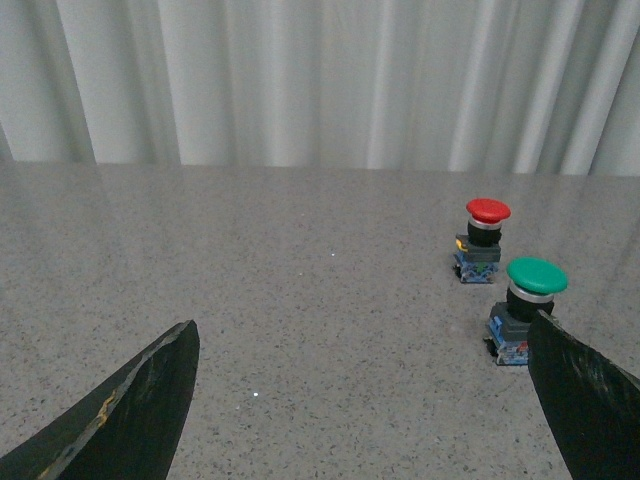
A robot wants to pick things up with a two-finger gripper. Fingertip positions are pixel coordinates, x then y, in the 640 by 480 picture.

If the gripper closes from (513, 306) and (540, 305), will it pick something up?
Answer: No

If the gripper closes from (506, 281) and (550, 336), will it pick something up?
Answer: Yes

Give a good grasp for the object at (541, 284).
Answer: [[488, 307], [563, 305]]

